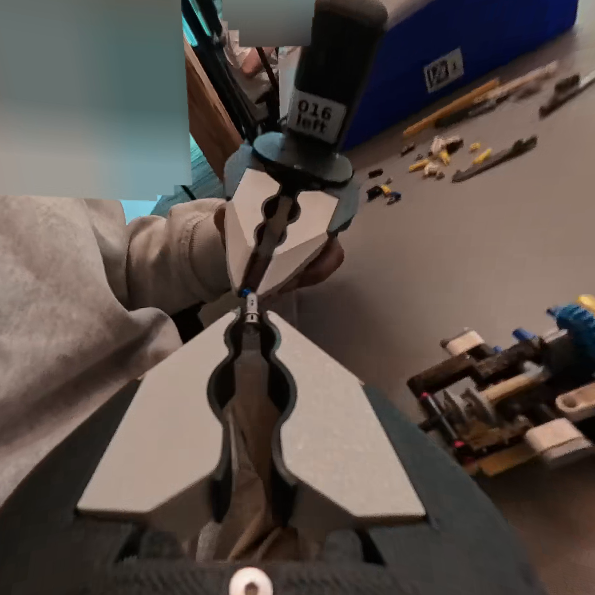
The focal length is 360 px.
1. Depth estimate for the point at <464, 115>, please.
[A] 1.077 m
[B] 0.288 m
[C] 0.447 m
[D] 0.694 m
C
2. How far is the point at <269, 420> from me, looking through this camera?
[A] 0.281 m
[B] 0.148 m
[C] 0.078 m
A
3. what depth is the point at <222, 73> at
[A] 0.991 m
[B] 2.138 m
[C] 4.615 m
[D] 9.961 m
B
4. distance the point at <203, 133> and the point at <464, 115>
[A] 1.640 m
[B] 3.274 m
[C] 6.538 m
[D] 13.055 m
A
